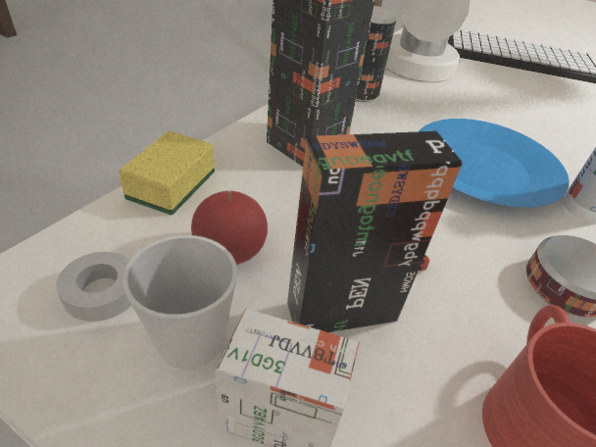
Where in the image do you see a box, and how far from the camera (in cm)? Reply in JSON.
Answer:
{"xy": [284, 384], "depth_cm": 24.9}

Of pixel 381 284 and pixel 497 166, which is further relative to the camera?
pixel 497 166

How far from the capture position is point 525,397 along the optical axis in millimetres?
277

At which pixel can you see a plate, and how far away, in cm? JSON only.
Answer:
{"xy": [502, 164], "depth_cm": 59.9}

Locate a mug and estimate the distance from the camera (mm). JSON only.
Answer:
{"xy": [585, 395], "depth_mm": 330}

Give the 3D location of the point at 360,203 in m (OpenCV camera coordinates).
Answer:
(0.039, -0.013, 0.281)

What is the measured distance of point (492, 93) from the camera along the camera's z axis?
0.776 meters

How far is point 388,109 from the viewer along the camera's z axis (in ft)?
2.277

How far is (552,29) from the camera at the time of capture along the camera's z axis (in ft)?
3.565

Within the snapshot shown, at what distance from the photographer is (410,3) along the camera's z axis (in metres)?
0.718

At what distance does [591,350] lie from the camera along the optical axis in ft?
1.023

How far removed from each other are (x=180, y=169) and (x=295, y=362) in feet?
0.903

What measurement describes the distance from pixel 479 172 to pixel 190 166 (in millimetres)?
366

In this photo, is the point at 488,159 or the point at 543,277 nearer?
the point at 543,277

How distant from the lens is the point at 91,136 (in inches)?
71.39

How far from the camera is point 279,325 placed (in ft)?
0.915

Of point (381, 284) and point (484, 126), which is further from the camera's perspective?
point (484, 126)

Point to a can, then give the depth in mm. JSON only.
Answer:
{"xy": [576, 275], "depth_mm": 406}

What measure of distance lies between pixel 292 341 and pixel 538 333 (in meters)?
0.171

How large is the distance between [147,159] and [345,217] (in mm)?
273

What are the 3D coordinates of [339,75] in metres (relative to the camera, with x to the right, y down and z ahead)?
(0.046, -0.162, 0.497)
